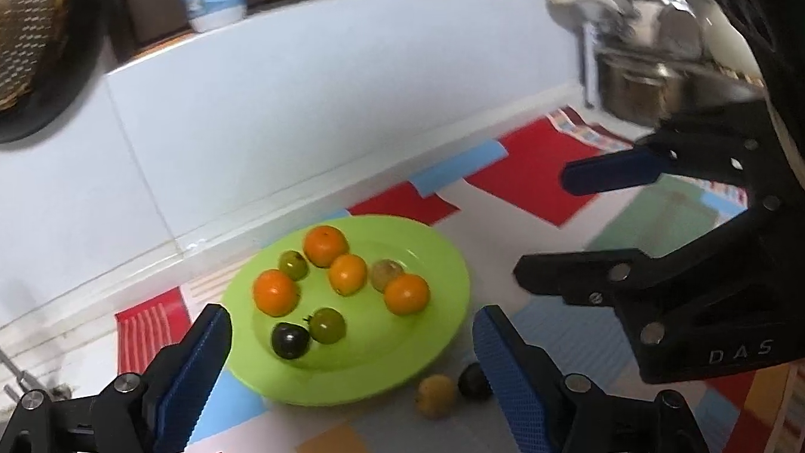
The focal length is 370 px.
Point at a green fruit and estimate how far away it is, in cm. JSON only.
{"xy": [327, 324], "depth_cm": 26.2}
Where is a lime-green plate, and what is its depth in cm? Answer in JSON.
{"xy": [384, 349], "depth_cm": 25.4}
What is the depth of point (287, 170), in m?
0.386
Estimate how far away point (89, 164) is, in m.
0.284
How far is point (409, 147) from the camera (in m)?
0.439
